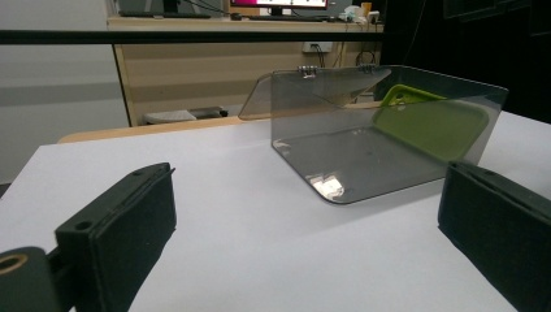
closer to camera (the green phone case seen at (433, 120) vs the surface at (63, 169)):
the green phone case seen at (433, 120)
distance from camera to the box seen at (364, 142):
24.8 centimetres
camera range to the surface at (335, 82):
41.0 centimetres
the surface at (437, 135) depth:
28.3 centimetres
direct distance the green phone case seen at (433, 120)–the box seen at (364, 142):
8.0 centimetres
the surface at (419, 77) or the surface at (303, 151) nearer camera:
the surface at (303, 151)
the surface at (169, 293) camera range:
18.4 centimetres
